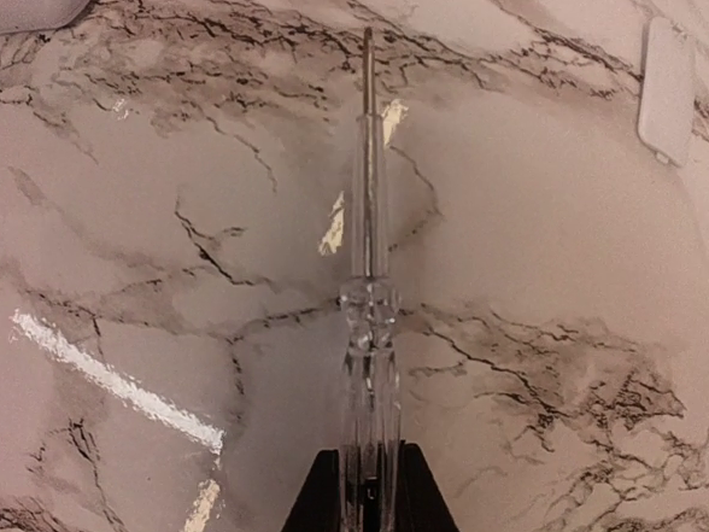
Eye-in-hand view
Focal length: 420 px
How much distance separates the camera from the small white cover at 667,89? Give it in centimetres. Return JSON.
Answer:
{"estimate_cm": 11.6}
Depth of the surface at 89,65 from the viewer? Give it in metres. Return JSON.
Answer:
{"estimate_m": 0.102}
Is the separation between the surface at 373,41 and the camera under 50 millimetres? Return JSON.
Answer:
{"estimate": false}
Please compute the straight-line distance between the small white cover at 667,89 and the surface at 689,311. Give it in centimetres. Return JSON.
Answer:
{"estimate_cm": 8.3}
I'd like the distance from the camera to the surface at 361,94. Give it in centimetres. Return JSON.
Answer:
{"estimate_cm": 10.9}
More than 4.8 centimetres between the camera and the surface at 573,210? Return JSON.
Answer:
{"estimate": true}
